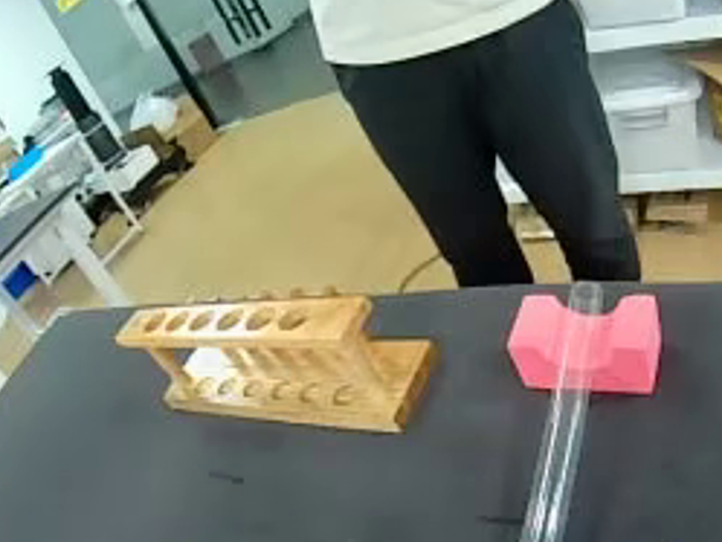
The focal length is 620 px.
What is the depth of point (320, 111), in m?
3.408
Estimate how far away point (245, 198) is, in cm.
288.2
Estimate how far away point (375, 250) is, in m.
2.071
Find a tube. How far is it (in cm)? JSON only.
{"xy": [555, 470], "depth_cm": 31.2}
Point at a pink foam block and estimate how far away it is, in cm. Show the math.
Pixel: (621, 349)
Edge pixels: (508, 344), (659, 344)
Span in pixels = 659 - 508 = 151 px
Actual span ≈ 8.5 cm
Depth = focal length × actual span / span in pixels = 620 × 8.5 / 151 = 34.9 cm
